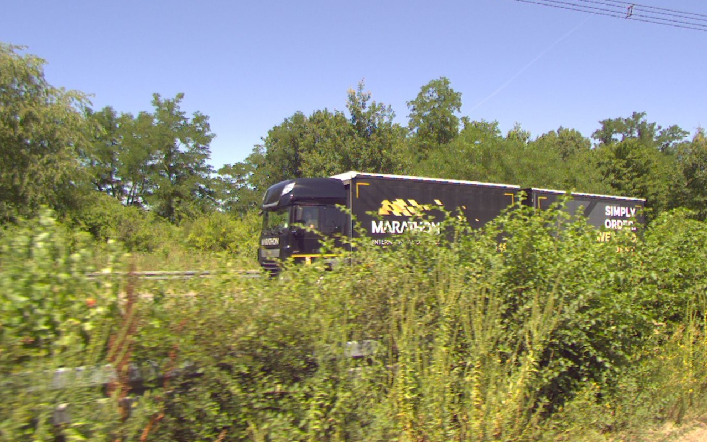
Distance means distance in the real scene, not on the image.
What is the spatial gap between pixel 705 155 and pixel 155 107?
47547 mm

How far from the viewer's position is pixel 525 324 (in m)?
3.97

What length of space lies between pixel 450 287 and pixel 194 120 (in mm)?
39104

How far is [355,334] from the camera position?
341 centimetres

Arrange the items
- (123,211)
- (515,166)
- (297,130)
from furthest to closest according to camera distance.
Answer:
(297,130) → (515,166) → (123,211)

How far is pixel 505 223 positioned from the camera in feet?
16.8

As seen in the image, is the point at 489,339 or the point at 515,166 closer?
the point at 489,339

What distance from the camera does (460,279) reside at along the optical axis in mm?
3870

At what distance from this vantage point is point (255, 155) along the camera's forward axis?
6239cm

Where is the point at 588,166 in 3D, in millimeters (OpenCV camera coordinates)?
(17873, -3958, 41439)

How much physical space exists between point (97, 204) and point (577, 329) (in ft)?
90.1

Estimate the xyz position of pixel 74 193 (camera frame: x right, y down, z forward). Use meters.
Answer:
(-14.20, -1.32, 27.79)

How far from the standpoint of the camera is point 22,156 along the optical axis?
2780 centimetres

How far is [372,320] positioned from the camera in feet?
12.9

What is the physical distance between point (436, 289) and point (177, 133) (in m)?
36.8

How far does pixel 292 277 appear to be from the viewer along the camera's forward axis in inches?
151

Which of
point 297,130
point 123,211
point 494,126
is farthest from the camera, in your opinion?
point 297,130

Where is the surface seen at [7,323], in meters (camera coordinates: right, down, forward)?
(-1.83, 0.53, 2.88)

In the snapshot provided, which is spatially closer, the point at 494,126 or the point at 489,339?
the point at 489,339

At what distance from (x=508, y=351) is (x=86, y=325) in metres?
2.69

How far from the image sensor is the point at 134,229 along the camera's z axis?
28.6 meters

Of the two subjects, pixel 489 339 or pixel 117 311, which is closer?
pixel 117 311

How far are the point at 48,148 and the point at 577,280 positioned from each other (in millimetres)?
29140
